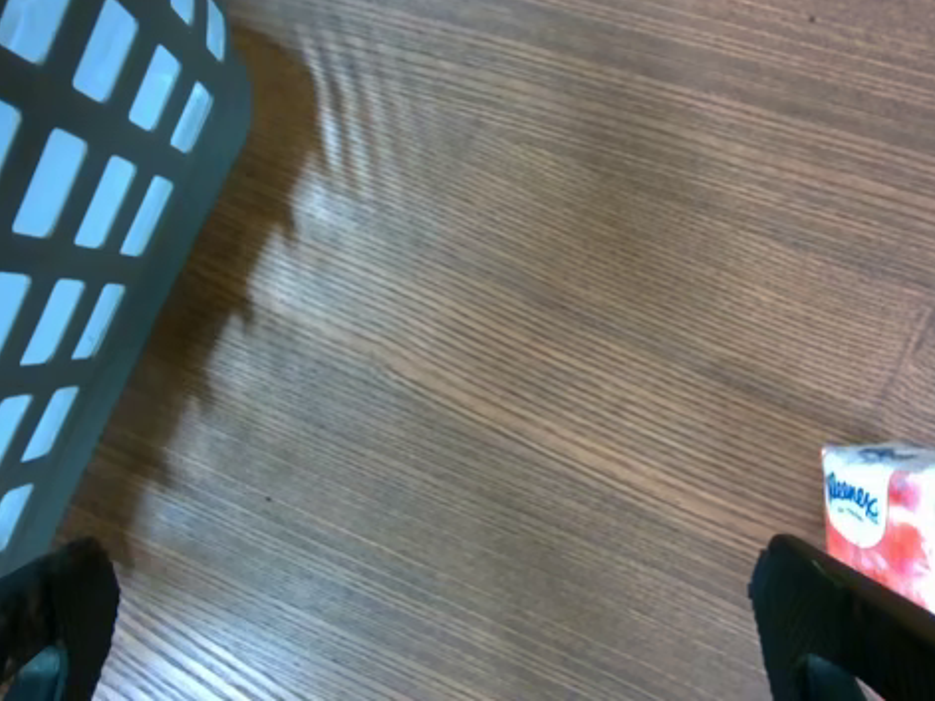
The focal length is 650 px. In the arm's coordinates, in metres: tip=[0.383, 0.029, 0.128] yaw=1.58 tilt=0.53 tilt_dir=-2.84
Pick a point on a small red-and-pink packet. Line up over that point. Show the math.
Small red-and-pink packet: at (928, 511)
Where the gripper would land: (500, 459)
Gap right in the image ≈ 0.113 m
Gap up in the image ≈ -0.004 m
Image right, in the arm's axes = (cos(yaw), sin(yaw)) = (cos(1.58), sin(1.58)) = (-0.009, 1.000)
Image up, in the arm's axes = (-sin(yaw), cos(yaw)) = (-1.000, -0.009)
Move = gap right × image right + gap up × image up = 0.113 × (-0.009, 1.000) + (-0.004) × (-1.000, -0.009) = (0.003, 0.113) m
New position = tip + move = (0.383, 0.029) + (0.003, 0.113) = (0.386, 0.142) m
Distance to move = √(0.003² + 0.113²) = 0.113 m
Already lined up (within 0.02 m)? 0.113 ≥ 0.02, so no
